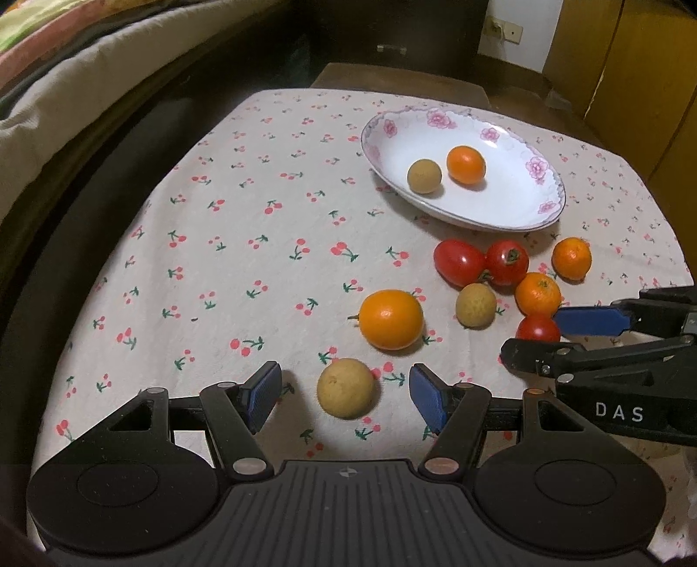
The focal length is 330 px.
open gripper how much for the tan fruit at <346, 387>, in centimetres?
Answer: 3.0 centimetres
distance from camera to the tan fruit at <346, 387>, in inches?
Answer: I'd say 5.8 inches.
